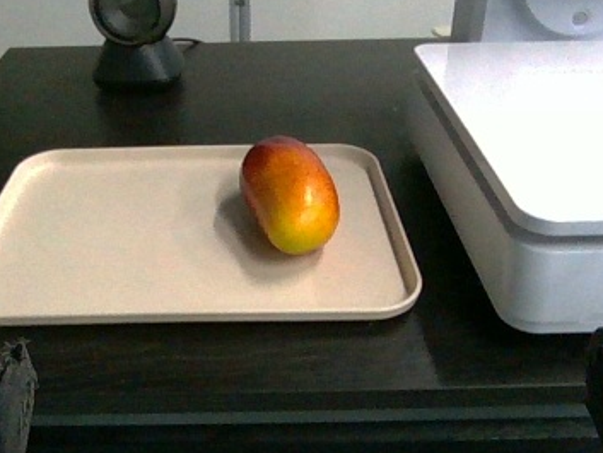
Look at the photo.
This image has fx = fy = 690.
Along the optical axis, the surface at (140, 306) is offset behind the surface at (528, 221) by 6.0 cm.
The range from the camera to the surface at (583, 291) is 38.3 cm.
The Euclidean distance from the surface at (444, 158) to the surface at (209, 382) measures 22.6 cm.
The distance from the camera to the surface at (209, 382) comes out to 38.6 cm.
The camera sees the surface at (72, 388) at a depth of 37.6 cm.
A string stretched from the surface at (140, 306) to the surface at (72, 388) would measure 7.2 cm.
In this image, the depth of the surface at (130, 311) is roughly 41.5 cm.
Measured from the camera, the surface at (444, 158) is 48.7 cm away.
